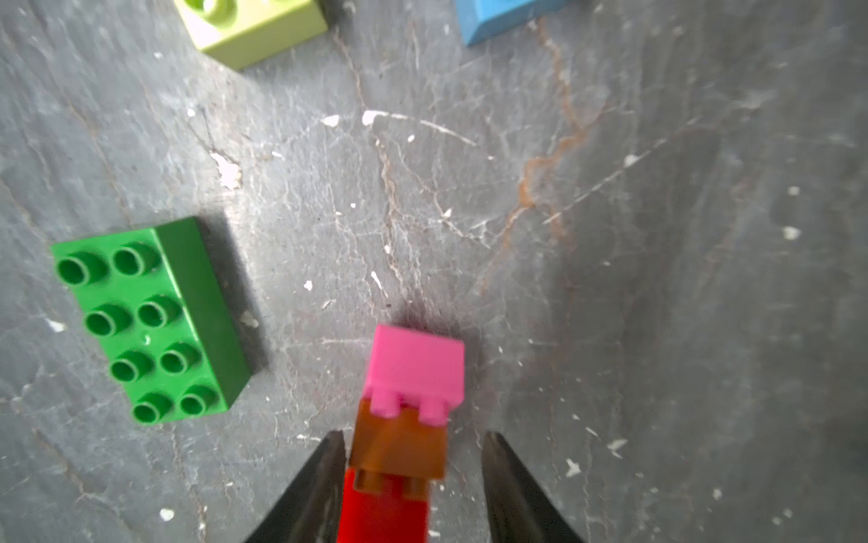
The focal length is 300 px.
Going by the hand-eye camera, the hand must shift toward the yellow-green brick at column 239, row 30 up.
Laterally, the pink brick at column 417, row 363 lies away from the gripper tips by 0.1 centimetres to the left.
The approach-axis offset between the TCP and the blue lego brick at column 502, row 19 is 4.1 centimetres.
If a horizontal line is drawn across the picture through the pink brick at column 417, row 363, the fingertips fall below it.
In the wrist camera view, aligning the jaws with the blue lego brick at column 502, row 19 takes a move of 2.2 centimetres to the right and 10.8 centimetres up.
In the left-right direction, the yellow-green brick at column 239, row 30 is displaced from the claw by 4.5 centimetres to the left.
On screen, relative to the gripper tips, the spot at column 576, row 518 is lower.
